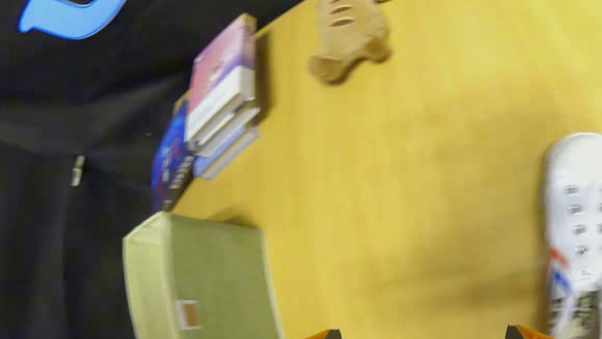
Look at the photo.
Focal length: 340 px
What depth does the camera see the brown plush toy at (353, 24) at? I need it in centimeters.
42.0 centimeters

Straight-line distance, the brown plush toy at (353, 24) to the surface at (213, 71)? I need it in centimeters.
29.9 centimeters

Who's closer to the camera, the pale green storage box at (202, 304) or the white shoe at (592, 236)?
The white shoe

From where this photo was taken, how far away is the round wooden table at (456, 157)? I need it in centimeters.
32.2 centimeters

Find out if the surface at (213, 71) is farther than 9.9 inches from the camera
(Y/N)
Y

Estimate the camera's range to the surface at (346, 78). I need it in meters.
0.476 meters

